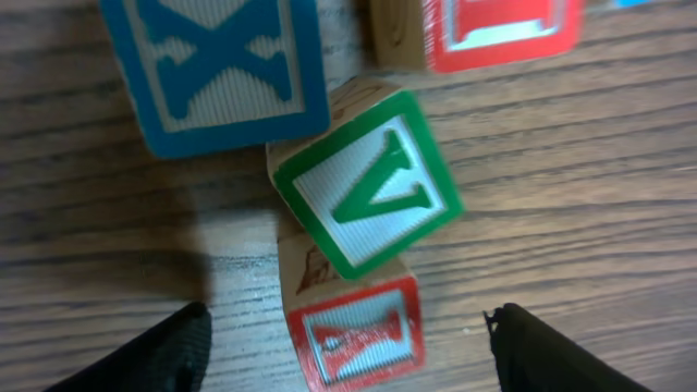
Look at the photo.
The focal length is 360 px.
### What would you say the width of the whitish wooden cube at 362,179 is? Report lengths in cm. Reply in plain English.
The true width of the whitish wooden cube at 362,179 is 2.9 centimetres.

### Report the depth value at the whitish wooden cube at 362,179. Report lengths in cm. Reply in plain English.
From where the picture was taken, the whitish wooden cube at 362,179 is about 6.5 centimetres away.

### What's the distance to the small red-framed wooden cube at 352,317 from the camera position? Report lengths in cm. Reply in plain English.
From the viewpoint of this photo, the small red-framed wooden cube at 352,317 is 7.8 centimetres away.

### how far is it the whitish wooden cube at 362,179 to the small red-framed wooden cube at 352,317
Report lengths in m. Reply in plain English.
The distance separating the whitish wooden cube at 362,179 and the small red-framed wooden cube at 352,317 is roughly 0.032 metres.

